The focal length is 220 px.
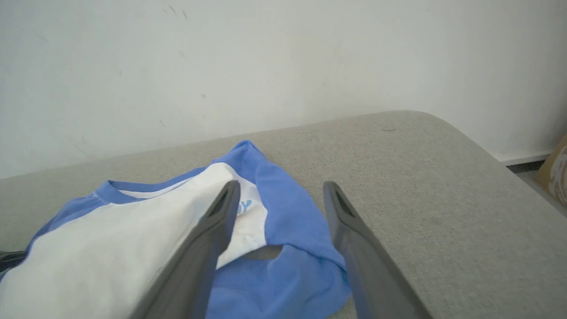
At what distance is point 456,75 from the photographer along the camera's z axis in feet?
1.51

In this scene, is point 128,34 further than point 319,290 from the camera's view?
Yes

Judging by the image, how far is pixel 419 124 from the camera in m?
0.34

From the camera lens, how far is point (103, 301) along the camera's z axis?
0.14m

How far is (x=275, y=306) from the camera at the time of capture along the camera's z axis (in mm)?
152

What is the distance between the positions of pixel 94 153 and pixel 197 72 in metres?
0.39

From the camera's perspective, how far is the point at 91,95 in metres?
0.47

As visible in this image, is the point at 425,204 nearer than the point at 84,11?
Yes

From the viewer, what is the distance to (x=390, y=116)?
1.268ft

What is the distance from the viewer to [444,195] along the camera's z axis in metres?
0.22

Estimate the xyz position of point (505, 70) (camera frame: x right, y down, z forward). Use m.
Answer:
(0.494, -0.196, 0.455)

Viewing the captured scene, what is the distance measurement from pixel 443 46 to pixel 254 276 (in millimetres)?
535

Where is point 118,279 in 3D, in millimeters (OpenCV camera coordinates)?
(-115, 85, 151)

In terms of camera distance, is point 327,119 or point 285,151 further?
point 327,119

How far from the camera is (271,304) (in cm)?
15.7

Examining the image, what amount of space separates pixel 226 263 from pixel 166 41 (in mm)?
422

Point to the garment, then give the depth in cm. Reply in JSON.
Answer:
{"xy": [133, 235], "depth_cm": 17.4}

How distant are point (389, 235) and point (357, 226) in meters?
0.14
